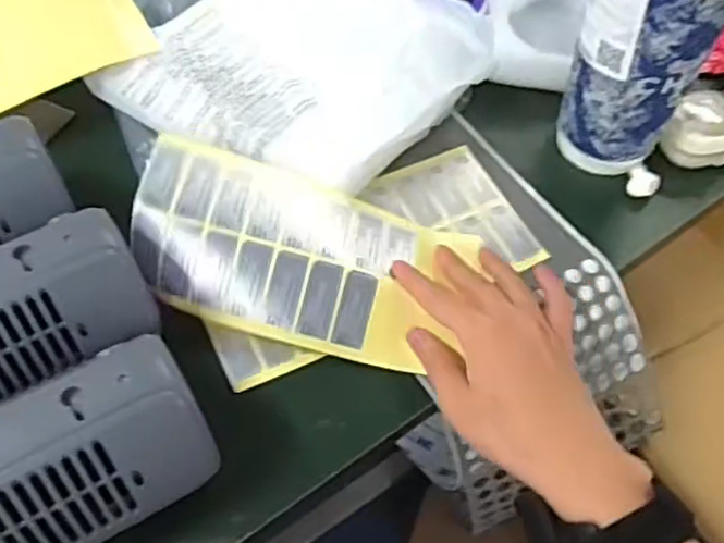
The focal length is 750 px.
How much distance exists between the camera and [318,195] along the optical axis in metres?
0.465

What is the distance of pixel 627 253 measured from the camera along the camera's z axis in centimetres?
48.9

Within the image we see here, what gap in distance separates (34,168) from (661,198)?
39.4 centimetres

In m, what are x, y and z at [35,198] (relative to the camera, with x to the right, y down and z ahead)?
(-0.190, -0.041, 0.432)

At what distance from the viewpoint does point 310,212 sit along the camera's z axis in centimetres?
45.6

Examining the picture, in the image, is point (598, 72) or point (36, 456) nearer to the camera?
point (36, 456)

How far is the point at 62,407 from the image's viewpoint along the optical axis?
335mm

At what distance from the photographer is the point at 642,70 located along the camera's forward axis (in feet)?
1.424

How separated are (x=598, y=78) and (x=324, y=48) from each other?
0.180 m

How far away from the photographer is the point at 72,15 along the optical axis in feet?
1.745

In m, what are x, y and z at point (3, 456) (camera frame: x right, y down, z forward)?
(-0.160, 0.083, 0.325)

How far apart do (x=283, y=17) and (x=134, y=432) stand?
327mm

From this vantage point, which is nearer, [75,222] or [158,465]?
[158,465]

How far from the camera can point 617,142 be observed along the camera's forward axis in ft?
1.592

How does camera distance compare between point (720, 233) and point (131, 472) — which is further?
point (720, 233)

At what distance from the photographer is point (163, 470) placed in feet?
1.153

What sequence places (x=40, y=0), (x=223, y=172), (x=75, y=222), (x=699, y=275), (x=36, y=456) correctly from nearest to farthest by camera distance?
(x=36, y=456)
(x=75, y=222)
(x=223, y=172)
(x=40, y=0)
(x=699, y=275)

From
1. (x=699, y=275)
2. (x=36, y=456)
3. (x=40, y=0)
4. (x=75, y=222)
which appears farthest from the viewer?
(x=699, y=275)

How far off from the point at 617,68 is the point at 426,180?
136 millimetres

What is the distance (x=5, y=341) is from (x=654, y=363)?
0.437 metres

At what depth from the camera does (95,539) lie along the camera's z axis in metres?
0.345

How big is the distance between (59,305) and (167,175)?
0.104m

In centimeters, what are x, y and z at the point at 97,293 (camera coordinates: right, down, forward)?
(-13.9, 1.2, 38.9)
